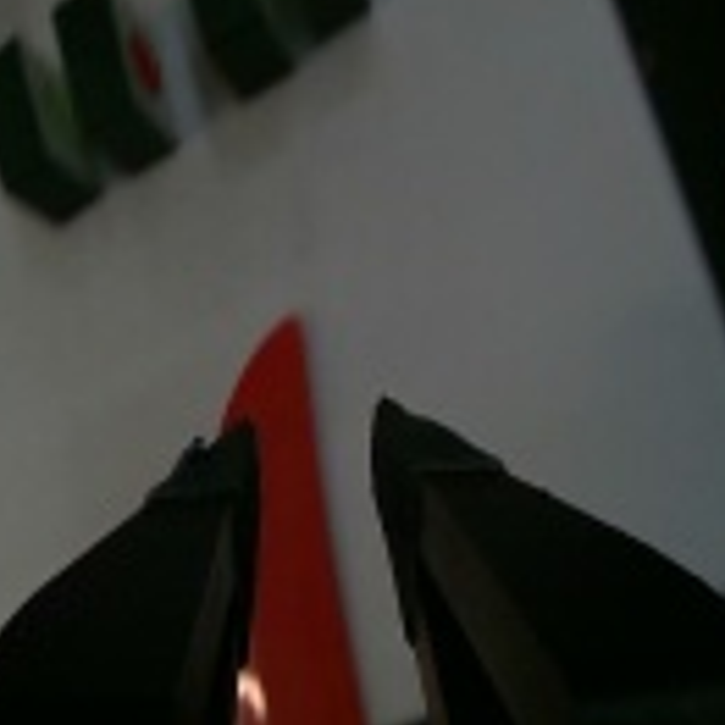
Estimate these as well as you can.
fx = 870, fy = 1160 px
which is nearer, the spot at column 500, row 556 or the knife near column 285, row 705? spot at column 500, row 556
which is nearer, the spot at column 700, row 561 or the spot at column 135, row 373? spot at column 700, row 561
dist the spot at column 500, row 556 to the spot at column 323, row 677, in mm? 172
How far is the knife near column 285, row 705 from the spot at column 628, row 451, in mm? 113
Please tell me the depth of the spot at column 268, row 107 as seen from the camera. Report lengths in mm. 284
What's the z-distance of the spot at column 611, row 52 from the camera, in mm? 264
